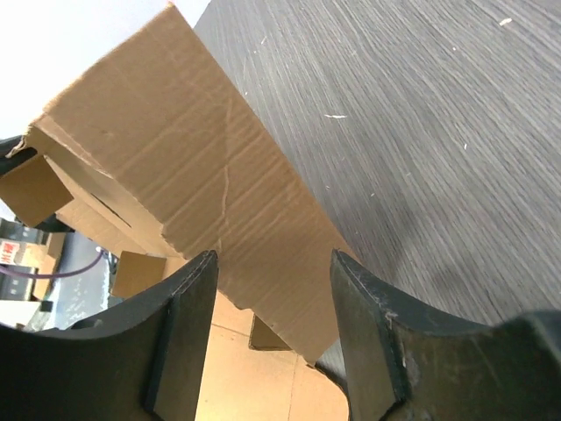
The camera's distance to the surface at <478, 296> comes out to 170mm.
The depth offset of the surface at <25, 209> relative to the surface at <534, 60> is 75mm.
The segment joining the surface at <25, 209> and the surface at <303, 366> has a length of 233mm.
The distance from the camera to the surface at <422, 331> is 60mm.
The distance from the camera to the surface at <141, 285> is 411mm.
